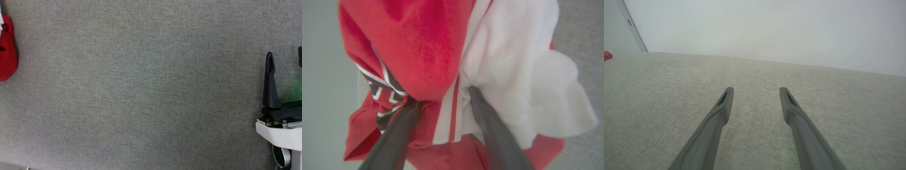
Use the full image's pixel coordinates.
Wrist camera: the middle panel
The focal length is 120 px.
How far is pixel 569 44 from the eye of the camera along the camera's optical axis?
0.232 feet

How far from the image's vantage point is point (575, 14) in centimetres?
6.9

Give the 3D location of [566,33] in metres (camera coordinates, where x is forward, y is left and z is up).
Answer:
(0.070, -0.073, 0.030)

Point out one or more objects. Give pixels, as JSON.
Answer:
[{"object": "garment", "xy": [424, 47]}]

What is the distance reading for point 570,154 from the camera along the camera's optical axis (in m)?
0.092

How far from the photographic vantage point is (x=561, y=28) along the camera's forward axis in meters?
0.070

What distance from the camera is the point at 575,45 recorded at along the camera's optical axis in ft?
0.235

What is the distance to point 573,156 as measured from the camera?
0.092 metres

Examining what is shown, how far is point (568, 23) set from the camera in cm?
7.0

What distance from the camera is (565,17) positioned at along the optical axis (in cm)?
6.9
